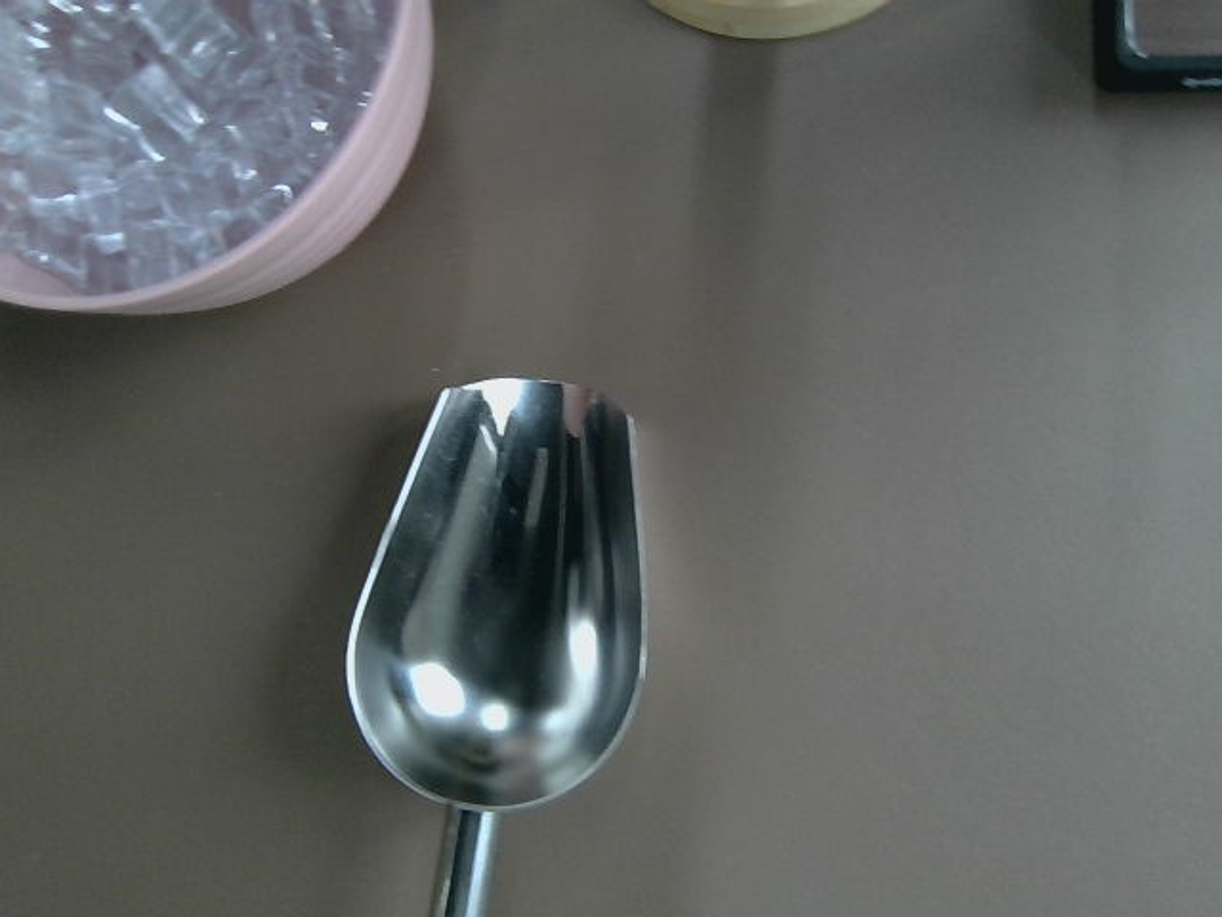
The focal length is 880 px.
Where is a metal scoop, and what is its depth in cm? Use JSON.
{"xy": [499, 639], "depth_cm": 30.7}
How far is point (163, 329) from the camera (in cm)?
35.6
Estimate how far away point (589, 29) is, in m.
0.344
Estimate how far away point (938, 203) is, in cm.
32.2
